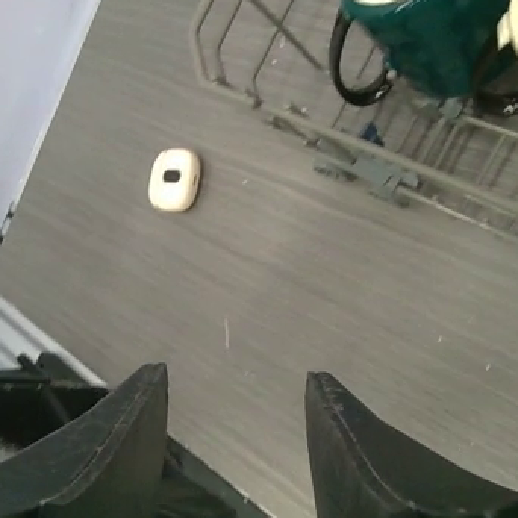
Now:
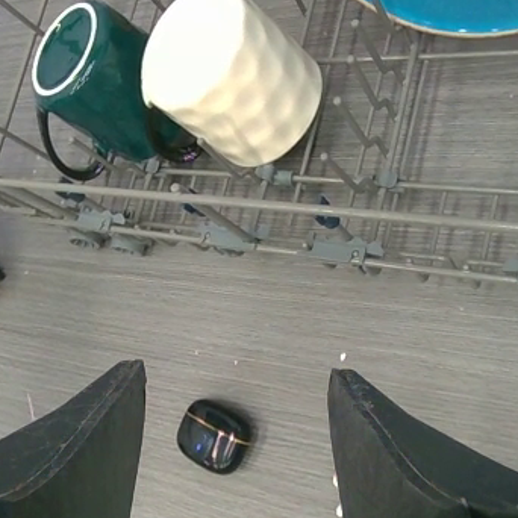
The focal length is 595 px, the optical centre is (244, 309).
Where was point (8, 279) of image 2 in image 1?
[221, 183]
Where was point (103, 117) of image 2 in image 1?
[424, 44]
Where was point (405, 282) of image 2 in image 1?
out of view
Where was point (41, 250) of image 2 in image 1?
[267, 161]
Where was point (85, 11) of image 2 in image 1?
out of view
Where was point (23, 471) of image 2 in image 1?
on the gripper
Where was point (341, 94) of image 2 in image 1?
out of view
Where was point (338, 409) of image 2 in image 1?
on the gripper
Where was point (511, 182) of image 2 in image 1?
out of view
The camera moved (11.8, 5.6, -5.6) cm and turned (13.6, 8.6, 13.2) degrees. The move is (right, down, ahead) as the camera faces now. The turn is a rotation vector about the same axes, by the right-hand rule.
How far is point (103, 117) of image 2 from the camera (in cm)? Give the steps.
In image 1: (424, 44)
Lens distortion: small
Corrected for the turn = (424, 44) rotated by (-13.6, -8.6, -13.2) degrees = (278, 183)
Parallax in x = 278 - 103 = 175 px
Pixels from centre = 278 - 244 = 34 px
Depth = (focal length * move right - pixels from centre * move ahead) / parallax = (595 * 11.8 - 34 * (-5.6)) / 175 = (7021 - (-190.4)) / 175 = 7211.4 / 175 = 41.2 cm
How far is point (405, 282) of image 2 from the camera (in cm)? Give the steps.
In image 1: out of view, so can't triangulate
Depth by eye ~ 38.9 cm
